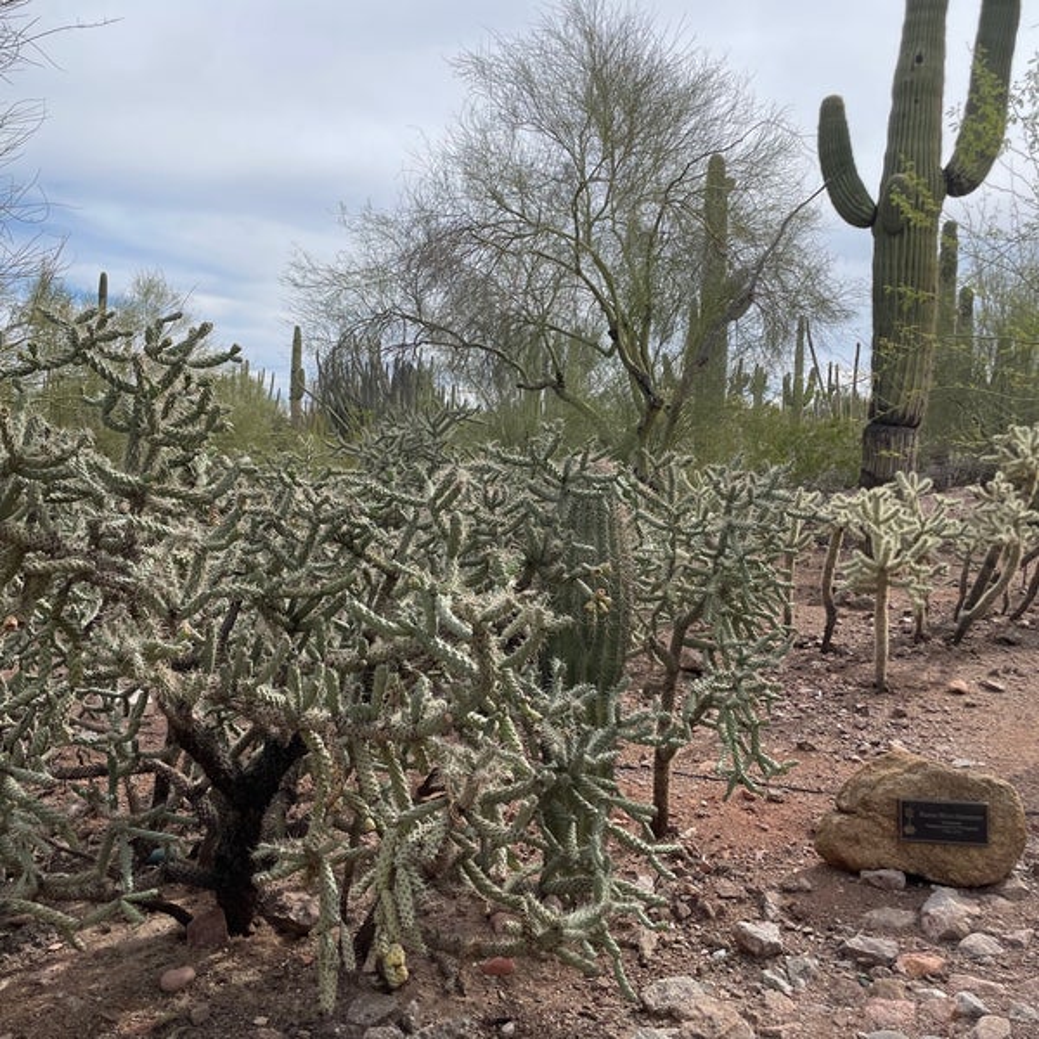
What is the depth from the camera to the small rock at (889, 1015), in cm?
289.6
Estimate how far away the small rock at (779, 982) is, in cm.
302.0
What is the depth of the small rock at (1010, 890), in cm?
369.7
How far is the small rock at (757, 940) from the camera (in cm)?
315.8
